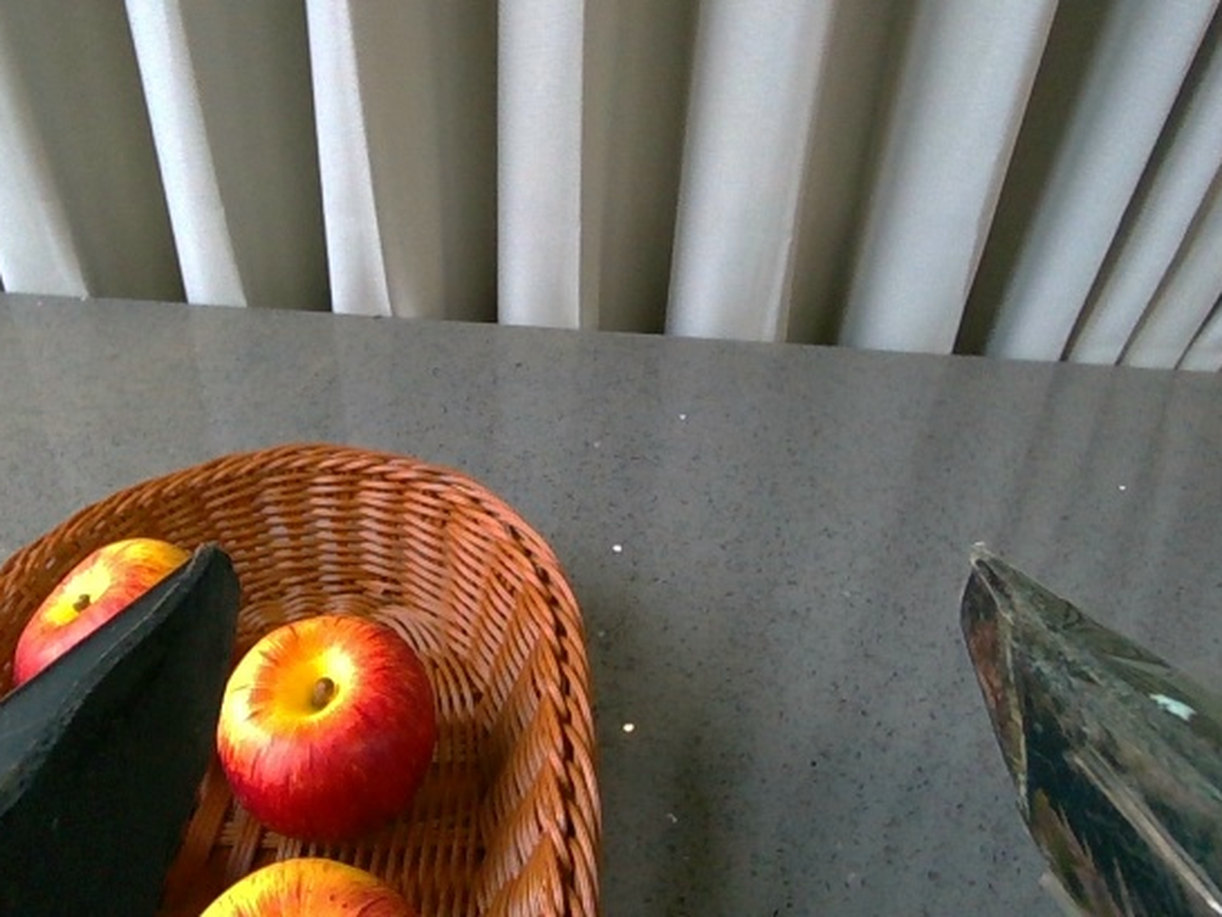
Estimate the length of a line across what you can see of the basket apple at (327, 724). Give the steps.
Physical span ~ 6.9 cm
Opposite edges: (327, 617), (327, 841)
Span in the image = 841 - 617 = 224 px
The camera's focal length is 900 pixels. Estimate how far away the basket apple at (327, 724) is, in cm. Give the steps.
Depth = focal length * physical span / span in the image = 900 * 6.9 / 224 = 27.7 cm
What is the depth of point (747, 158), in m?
0.588
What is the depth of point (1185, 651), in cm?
41.2
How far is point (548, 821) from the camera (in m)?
0.261
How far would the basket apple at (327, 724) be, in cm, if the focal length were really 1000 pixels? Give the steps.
Depth = focal length * physical span / span in the image = 1000 * 6.9 / 224 = 30.8 cm
